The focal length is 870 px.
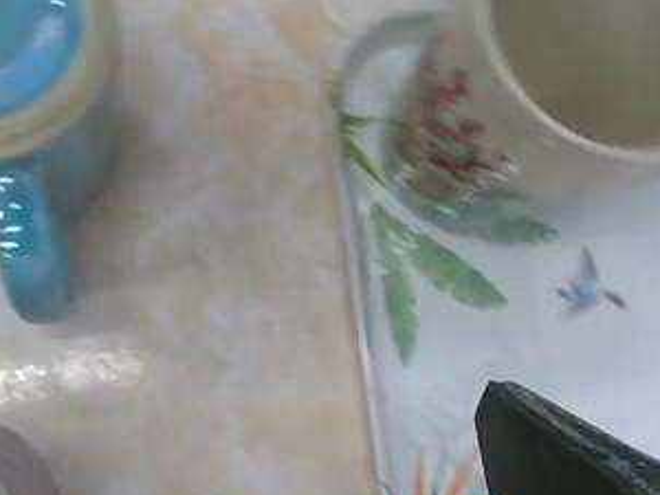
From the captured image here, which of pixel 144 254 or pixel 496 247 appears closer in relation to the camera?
pixel 144 254

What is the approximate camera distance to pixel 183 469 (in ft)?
1.136

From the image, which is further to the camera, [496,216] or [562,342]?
[562,342]

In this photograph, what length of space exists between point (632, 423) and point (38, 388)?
25.7cm

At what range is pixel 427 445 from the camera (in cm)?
36.8

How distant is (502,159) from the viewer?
286 mm

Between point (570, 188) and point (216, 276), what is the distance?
5.86 inches

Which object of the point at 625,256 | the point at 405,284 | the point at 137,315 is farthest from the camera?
the point at 625,256

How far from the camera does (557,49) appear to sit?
331mm

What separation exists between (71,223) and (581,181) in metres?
0.201

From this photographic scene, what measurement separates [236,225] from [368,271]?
60 mm

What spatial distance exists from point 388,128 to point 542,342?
116 millimetres

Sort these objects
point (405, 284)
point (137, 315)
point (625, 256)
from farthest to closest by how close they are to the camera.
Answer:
point (625, 256) → point (405, 284) → point (137, 315)

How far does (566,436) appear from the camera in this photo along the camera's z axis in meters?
0.117

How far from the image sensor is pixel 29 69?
0.813 ft

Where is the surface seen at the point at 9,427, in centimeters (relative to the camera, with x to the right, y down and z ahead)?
(-12.9, 7.2, 33.3)

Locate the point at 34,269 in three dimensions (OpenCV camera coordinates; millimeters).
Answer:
(-92, 7, 260)

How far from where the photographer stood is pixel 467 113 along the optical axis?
281 millimetres

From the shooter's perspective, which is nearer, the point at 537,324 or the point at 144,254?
the point at 144,254

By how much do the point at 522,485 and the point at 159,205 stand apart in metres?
0.260

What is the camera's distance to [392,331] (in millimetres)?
374

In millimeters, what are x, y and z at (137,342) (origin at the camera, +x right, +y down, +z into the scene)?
(-80, 39, 351)

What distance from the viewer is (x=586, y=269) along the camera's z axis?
15.66 inches
